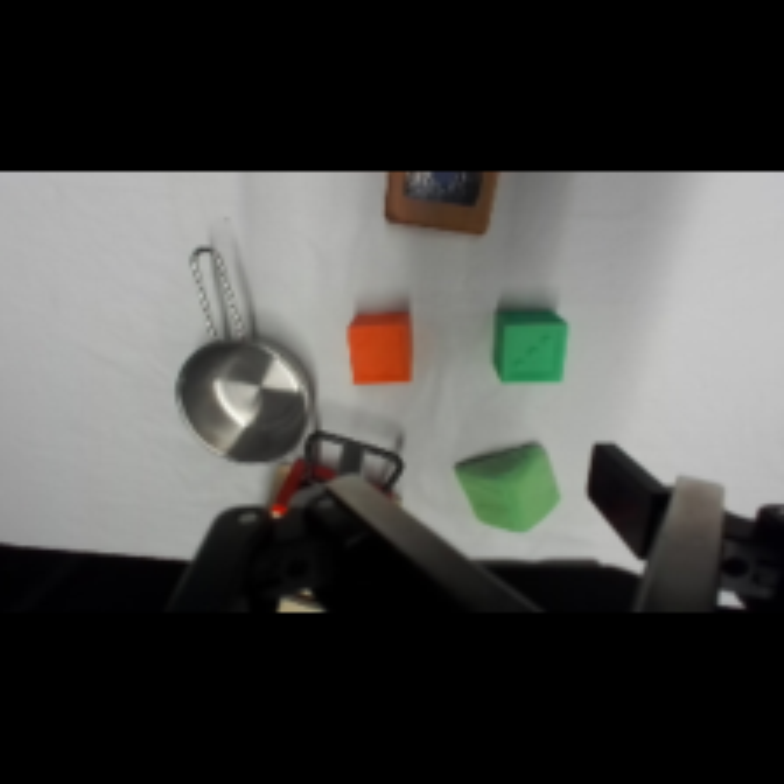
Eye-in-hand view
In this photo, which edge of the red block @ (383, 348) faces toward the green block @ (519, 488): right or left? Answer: Right.
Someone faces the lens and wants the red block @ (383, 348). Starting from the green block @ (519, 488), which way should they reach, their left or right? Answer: Right.
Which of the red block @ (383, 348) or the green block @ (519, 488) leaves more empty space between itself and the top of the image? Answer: The green block.
